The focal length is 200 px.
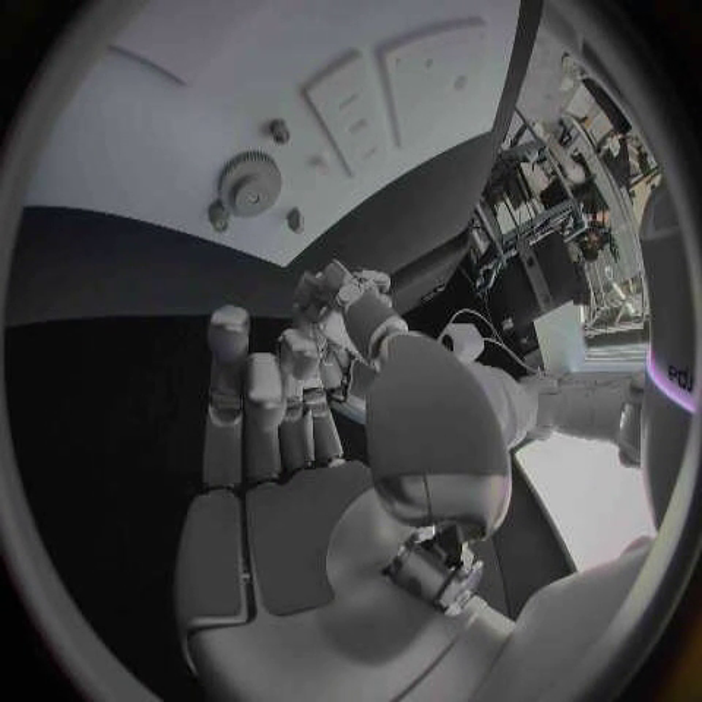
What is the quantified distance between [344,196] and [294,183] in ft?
0.26

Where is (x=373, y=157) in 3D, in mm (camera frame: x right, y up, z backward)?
(33, 181, -187)

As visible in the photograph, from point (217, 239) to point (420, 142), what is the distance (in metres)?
0.27

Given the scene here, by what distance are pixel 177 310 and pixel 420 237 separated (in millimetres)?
573

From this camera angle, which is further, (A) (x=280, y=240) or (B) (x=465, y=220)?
(B) (x=465, y=220)

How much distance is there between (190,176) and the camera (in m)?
0.11

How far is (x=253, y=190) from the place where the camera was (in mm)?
146

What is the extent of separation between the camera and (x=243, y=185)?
13.6 cm

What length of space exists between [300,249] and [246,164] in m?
0.18

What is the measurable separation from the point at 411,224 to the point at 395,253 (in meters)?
0.13

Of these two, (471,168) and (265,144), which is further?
(471,168)

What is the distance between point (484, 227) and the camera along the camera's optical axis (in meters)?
0.79

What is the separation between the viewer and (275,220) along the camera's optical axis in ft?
0.72

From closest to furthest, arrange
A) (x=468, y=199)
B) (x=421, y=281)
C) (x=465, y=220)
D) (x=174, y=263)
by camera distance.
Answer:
1. (x=174, y=263)
2. (x=468, y=199)
3. (x=465, y=220)
4. (x=421, y=281)

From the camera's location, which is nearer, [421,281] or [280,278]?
[280,278]

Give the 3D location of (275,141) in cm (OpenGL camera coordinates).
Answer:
(-5.6, 13.5, -11.8)

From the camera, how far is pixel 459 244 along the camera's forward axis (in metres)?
0.79

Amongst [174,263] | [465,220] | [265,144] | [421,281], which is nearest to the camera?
[265,144]

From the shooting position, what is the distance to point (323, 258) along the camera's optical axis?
1.234 feet

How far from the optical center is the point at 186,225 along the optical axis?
0.15 metres

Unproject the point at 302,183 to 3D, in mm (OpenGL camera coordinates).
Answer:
(-49, 149, -187)

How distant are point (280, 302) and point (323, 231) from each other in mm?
220

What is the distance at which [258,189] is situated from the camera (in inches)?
5.82
